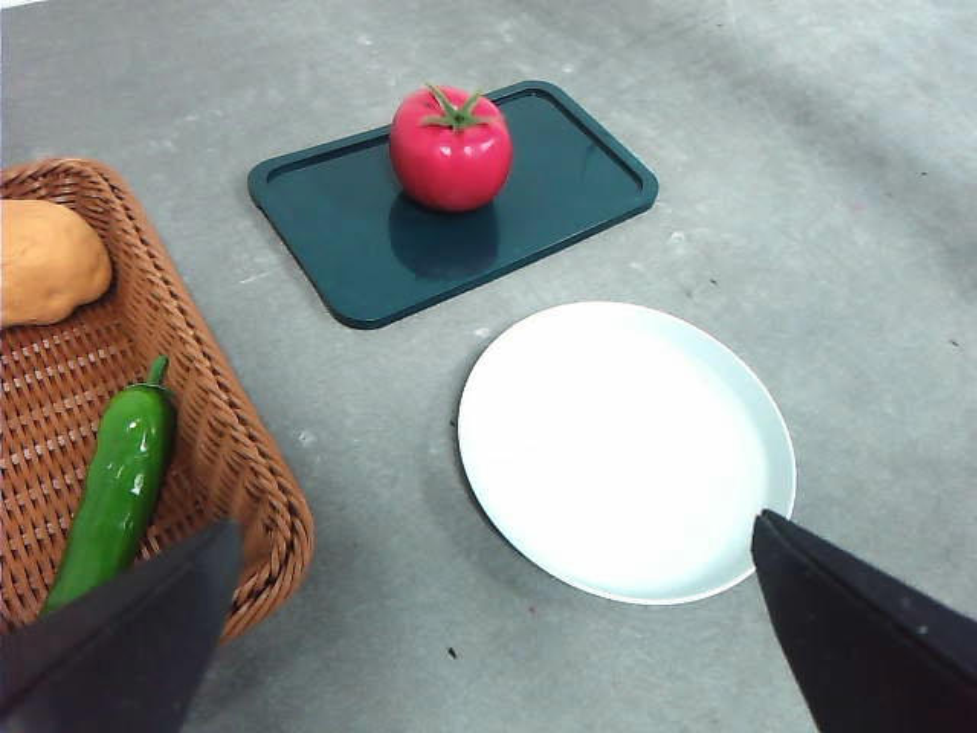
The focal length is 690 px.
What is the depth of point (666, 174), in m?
0.544
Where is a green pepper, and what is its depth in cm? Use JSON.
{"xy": [113, 483], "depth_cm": 30.9}
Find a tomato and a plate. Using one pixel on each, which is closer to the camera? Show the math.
Tomato: pixel (449, 150), depth ~ 43.6 cm
Plate: pixel (504, 443), depth ~ 38.1 cm
Comparison: 38.1 < 43.6
Closer: plate
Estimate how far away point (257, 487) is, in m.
0.294
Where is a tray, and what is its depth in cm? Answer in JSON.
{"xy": [582, 182], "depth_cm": 52.1}
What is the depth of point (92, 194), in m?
0.385
